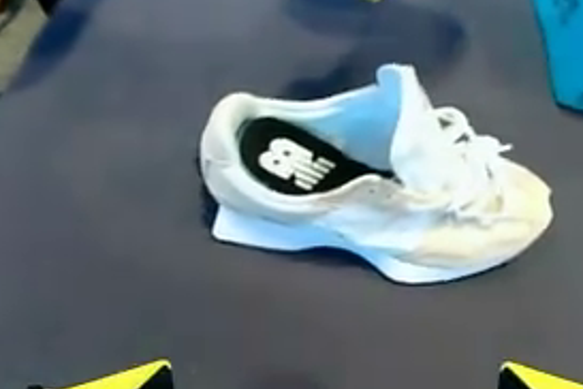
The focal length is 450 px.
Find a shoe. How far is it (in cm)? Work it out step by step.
Position in the image: (361, 152)
Endpoints: (219, 207), (505, 158)
Span in pixels = sqrt((505 - 219)^2 + (207 - 158)^2) = 290 px
Real span: about 21.8 cm
Distance from the camera = focal length * real span / span in pixels = 450 * 21.8 / 290 = 33.8 cm
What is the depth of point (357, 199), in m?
0.29
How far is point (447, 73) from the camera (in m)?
0.47
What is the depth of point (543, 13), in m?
0.51
